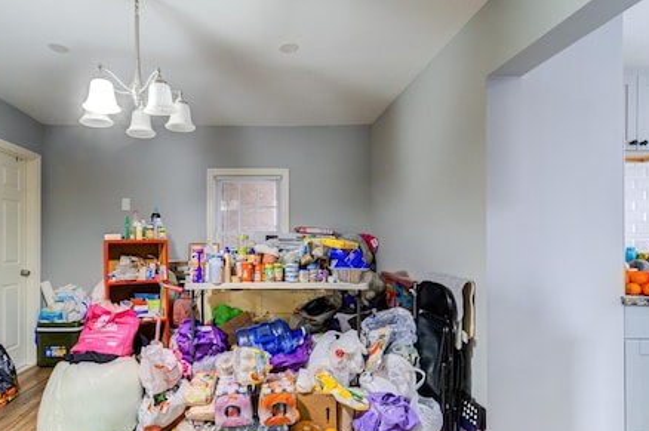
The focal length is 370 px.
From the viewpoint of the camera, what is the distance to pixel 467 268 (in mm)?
2252

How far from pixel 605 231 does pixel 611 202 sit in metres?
0.16

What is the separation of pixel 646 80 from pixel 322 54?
2.25 meters

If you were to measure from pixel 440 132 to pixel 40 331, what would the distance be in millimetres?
3923

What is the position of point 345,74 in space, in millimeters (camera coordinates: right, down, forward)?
(131, -1065, 2983)

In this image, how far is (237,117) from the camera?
12.5ft

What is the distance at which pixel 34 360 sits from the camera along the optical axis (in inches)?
128

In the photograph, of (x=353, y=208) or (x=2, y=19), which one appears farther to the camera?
(x=353, y=208)

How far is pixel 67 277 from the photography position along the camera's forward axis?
3560 mm

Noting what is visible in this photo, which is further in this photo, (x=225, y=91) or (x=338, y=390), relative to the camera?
(x=225, y=91)

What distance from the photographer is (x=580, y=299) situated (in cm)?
219

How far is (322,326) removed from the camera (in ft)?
10.8

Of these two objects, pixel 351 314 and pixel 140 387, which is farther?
pixel 351 314

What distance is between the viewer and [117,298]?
3489 mm

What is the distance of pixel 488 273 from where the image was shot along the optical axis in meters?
2.06

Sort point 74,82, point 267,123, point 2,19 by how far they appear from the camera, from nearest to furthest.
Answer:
1. point 2,19
2. point 74,82
3. point 267,123

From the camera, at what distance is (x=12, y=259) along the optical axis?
121 inches

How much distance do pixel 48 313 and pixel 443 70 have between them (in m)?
3.95

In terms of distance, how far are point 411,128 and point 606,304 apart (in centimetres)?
172

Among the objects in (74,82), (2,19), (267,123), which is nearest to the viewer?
(2,19)

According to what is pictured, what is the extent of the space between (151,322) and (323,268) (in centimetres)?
181

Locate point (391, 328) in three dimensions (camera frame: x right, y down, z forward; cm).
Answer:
(45, 80, 265)

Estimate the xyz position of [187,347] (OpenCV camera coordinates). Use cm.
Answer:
(-109, 104, 271)
